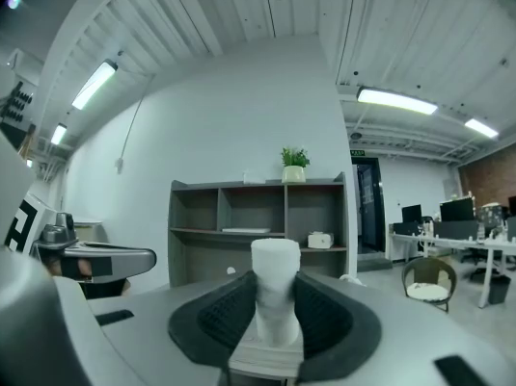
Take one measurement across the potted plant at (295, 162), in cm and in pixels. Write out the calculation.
Actual size ≈ 14.8 cm
Opposite edges: (295, 148), (295, 182)
Size in the image = 182 − 148 = 34 px
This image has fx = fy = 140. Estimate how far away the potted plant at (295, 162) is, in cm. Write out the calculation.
Distance from the camera = focal length × actual size / size in the image = 140 × 14.8 / 34 = 60.9 cm
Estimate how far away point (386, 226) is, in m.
2.724
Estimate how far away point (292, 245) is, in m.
0.106
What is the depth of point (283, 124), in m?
0.768
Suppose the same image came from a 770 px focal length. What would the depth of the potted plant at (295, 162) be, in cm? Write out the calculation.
Distance from the camera = focal length × actual size / size in the image = 770 × 14.8 / 34 = 335.2 cm
